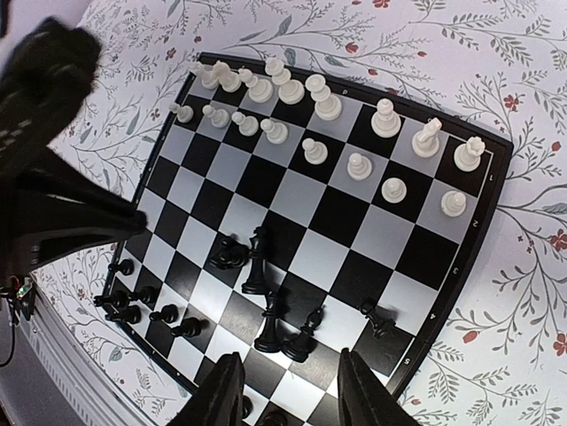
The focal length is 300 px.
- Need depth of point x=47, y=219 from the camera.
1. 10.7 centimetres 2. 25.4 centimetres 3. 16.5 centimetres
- 1
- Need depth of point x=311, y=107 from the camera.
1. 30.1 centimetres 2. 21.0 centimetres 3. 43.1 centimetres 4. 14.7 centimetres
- 2
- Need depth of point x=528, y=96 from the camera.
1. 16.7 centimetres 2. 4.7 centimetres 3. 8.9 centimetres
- 1
